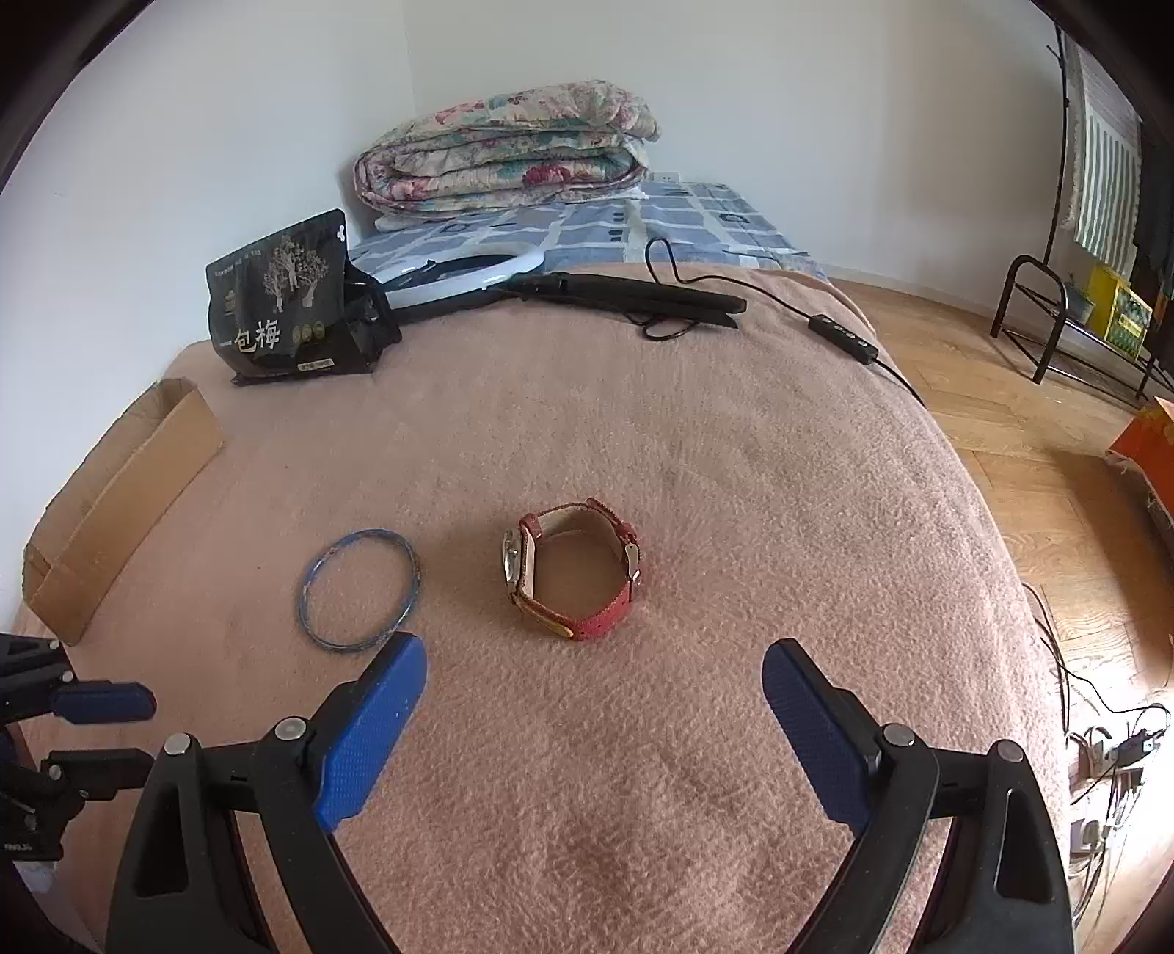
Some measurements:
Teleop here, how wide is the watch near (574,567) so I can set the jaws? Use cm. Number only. 5.5
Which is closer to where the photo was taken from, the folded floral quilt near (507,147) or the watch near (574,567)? watch
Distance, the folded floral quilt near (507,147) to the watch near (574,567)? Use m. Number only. 1.065
